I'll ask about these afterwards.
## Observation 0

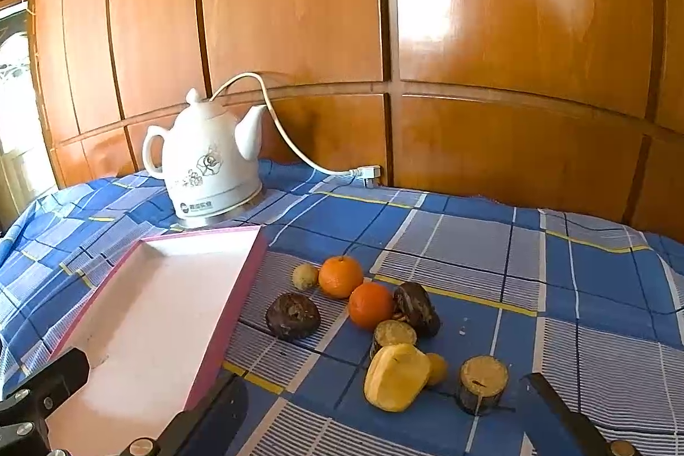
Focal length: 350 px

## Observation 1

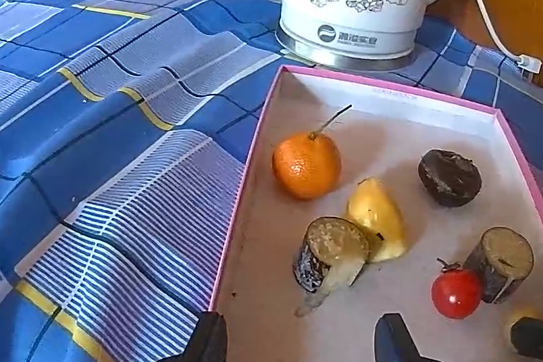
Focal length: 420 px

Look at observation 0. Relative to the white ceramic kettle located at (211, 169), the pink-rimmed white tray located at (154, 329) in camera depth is closer.
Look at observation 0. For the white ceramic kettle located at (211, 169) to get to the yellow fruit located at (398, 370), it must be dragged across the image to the right.
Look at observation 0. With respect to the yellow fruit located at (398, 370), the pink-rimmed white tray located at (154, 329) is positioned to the left in the frame.
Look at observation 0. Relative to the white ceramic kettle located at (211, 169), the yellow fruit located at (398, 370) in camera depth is closer.
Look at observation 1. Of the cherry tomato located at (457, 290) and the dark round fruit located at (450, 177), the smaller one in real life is the cherry tomato.
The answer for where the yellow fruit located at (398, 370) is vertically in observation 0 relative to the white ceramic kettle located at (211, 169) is down.
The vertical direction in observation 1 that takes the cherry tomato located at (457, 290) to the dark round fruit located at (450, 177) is up.
